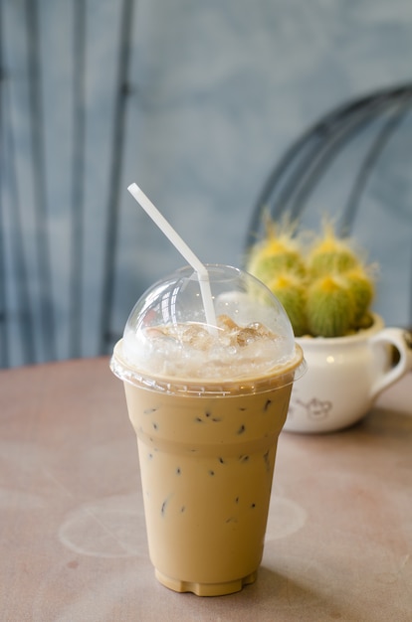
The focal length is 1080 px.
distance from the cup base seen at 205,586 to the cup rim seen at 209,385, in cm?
approximately 11.7 centimetres
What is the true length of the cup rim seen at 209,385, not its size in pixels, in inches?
approximately 3.8 inches
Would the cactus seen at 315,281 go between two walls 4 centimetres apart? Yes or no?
no
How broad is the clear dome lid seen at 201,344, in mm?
approximately 89 millimetres
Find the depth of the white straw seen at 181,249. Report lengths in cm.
approximately 57.5 centimetres
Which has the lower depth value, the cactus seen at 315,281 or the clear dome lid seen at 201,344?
the clear dome lid
